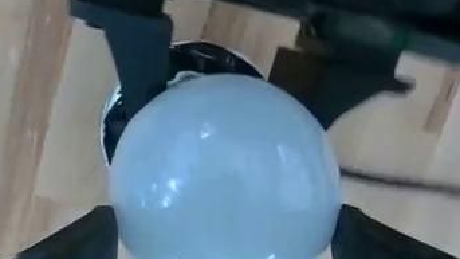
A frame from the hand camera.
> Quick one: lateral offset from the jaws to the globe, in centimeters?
left: 0.2cm
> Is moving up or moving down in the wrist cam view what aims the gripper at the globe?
up
